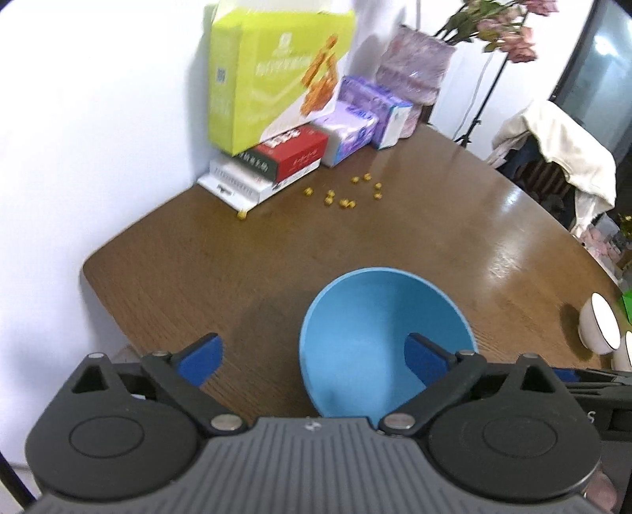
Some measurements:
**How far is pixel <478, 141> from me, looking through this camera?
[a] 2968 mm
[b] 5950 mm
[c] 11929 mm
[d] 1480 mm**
d

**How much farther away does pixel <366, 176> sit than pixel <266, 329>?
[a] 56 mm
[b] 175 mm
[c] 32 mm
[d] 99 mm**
b

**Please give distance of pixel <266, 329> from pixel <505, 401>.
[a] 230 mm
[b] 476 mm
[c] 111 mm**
a

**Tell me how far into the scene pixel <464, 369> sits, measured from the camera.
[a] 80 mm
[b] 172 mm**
a

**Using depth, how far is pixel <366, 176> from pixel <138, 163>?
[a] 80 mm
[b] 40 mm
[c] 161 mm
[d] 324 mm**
d

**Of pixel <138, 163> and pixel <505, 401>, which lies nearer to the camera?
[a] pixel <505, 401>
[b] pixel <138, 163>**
a

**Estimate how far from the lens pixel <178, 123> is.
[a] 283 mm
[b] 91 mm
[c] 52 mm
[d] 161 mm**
a

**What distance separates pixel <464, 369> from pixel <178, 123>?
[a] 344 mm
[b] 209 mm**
a

